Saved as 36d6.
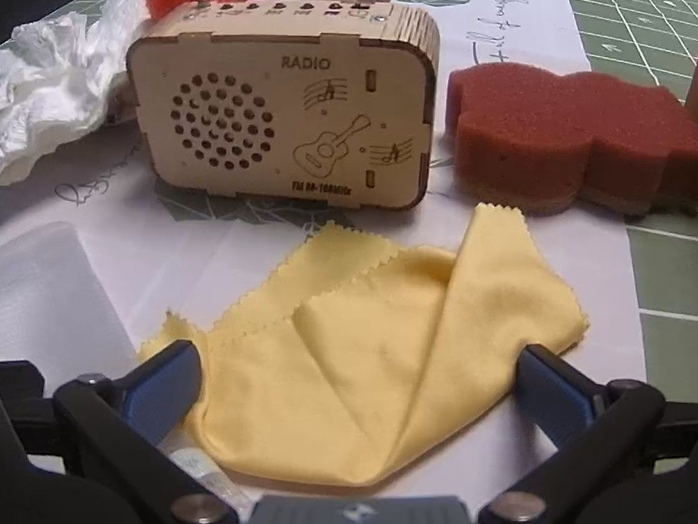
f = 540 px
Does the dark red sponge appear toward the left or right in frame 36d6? right
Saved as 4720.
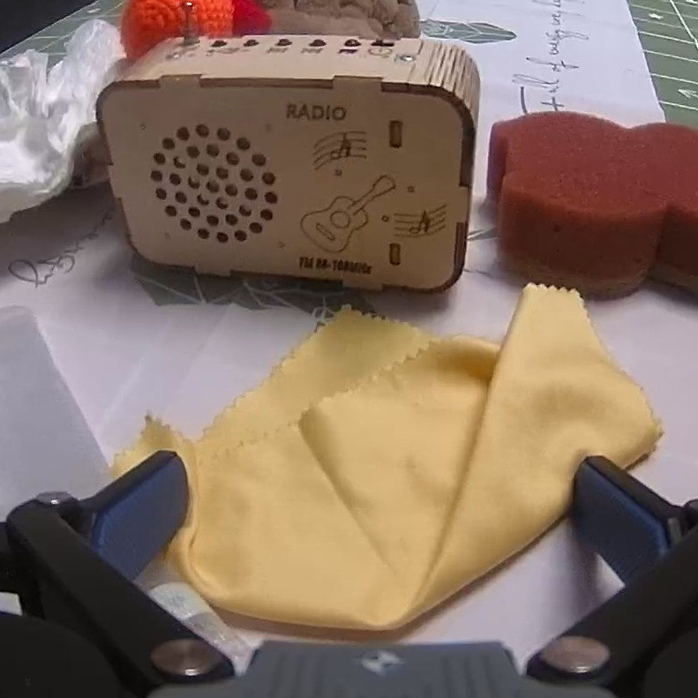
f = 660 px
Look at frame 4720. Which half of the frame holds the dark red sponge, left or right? right
